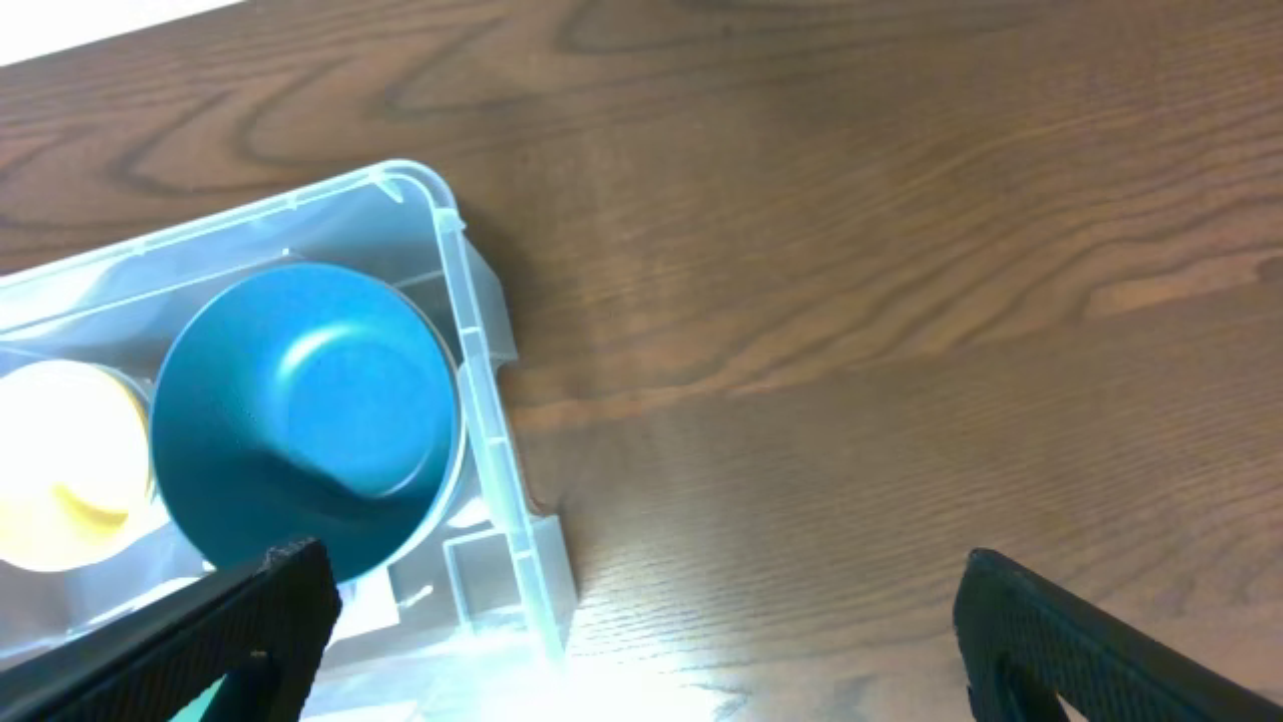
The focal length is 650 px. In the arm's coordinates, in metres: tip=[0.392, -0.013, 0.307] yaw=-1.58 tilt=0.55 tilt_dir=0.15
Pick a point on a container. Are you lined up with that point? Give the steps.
Container: at (456, 620)
Spot straight below the gripper: (686, 471)
Gap right in the image: about -0.146 m
Gap up in the image: about -0.095 m
Image right, in the arm's axes = (cos(yaw), sin(yaw)) = (cos(-1.58), sin(-1.58)) = (-0.009, -1.000)
Image up, in the arm's axes = (-sin(yaw), cos(yaw)) = (1.000, -0.009)
Move = gap right * image right + gap up * image up = -0.146 * (-0.009, -1.000) + (-0.095) * (1.000, -0.009) = (-0.094, 0.147) m
Goal = tip + move = (0.392, -0.013) + (-0.094, 0.147) = (0.298, 0.134) m
Distance to move = sqrt((-0.094)^2 + 0.147^2) = 0.174 m
Lined up (within 0.02 m)? 0.174 >= 0.02, so no
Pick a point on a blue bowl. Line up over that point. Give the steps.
Blue bowl: at (309, 424)
Spot straight below the gripper: (686, 471)
Gap right in the image: about -0.228 m
Gap up in the image: about 0.028 m
Image right, in the arm's axes = (cos(yaw), sin(yaw)) = (cos(-1.58), sin(-1.58)) = (-0.009, -1.000)
Image up, in the arm's axes = (-sin(yaw), cos(yaw)) = (1.000, -0.009)
Move = gap right * image right + gap up * image up = -0.228 * (-0.009, -1.000) + 0.028 * (1.000, -0.009) = (0.030, 0.228) m
Goal = tip + move = (0.392, -0.013) + (0.030, 0.228) = (0.422, 0.215) m
Distance to move = sqrt(0.030^2 + 0.228^2) = 0.230 m
Lined up before the move (within 0.02 m)? 0.230 >= 0.02, so no
